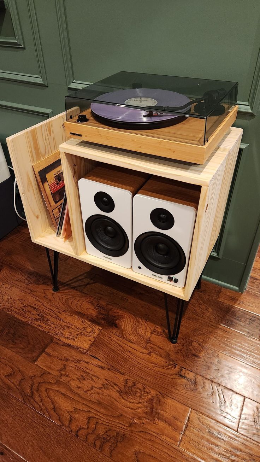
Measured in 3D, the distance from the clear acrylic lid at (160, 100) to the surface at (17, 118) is 3 feet.
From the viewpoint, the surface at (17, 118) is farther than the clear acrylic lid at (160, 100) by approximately 2 feet.
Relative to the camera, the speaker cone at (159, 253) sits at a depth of 4 feet.
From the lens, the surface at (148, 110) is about 4 feet away.
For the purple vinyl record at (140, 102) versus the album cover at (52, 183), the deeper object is the album cover.
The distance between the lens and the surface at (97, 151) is 4 feet.
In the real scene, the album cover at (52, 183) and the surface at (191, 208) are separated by 2 feet, point to point.
